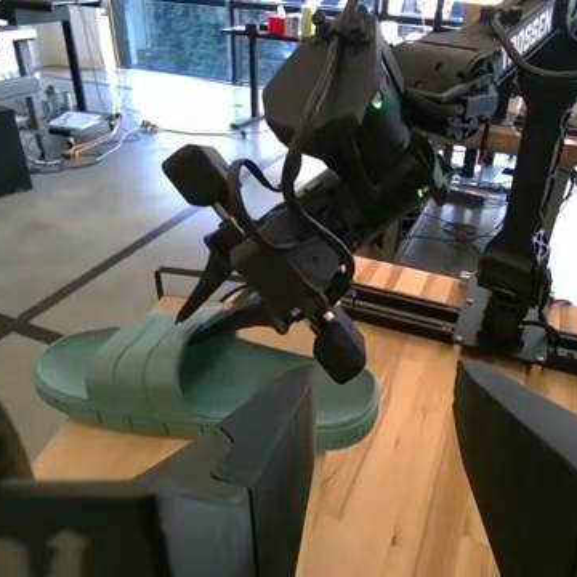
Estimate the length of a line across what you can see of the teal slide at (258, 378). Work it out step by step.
Real span ≈ 26.6 cm
Endpoints: (40, 359), (376, 389)
Span in the image = √((376 − 40)² + (389 − 359)²) = 337 px
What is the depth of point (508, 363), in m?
0.731
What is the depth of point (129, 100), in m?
5.055
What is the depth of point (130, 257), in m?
2.690
